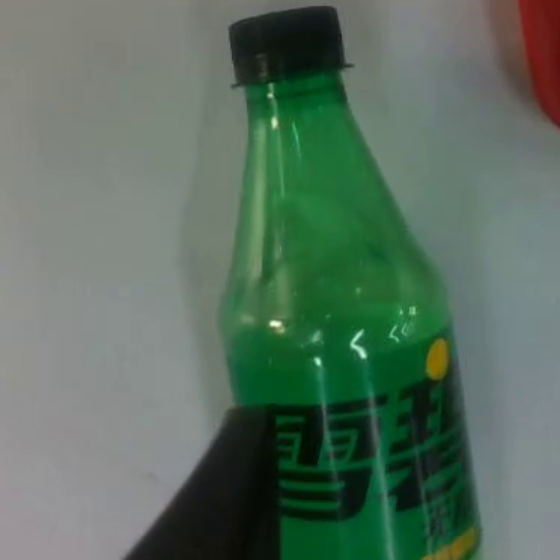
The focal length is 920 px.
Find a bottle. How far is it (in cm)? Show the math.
Location: (337, 337)
Opposite edges: (222, 311), (436, 275)
Apparent span = sqrt((436 - 222)^2 + (311 - 275)^2) = 217 px
Actual span: about 5.7 cm
Depth = focal length * actual span / apparent span = 920 * 5.7 / 217 = 24.2 cm
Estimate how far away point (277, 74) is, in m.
0.231
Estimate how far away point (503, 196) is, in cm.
28.8
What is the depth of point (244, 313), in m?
0.234
